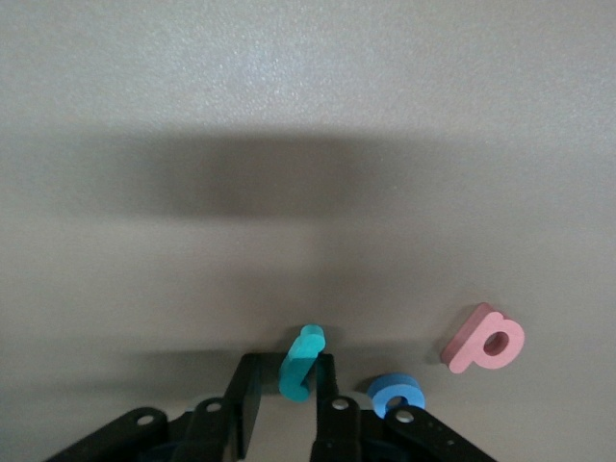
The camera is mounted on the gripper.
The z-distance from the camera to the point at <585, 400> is 179 millimetres.
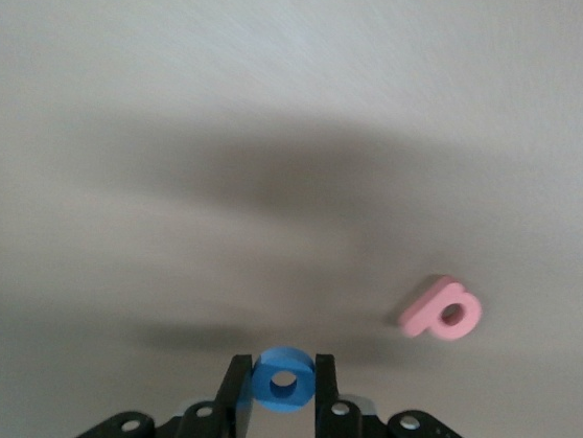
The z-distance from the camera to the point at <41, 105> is 160 millimetres.
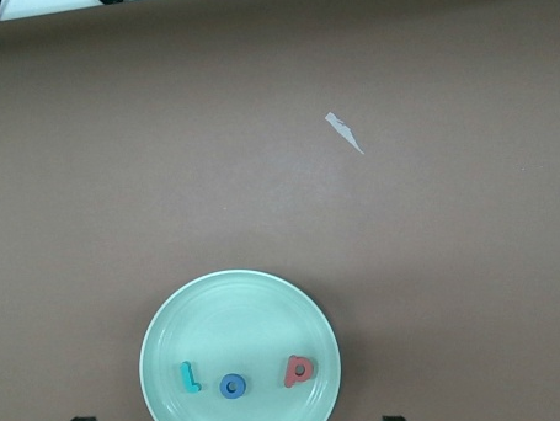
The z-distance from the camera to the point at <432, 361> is 479 millimetres.
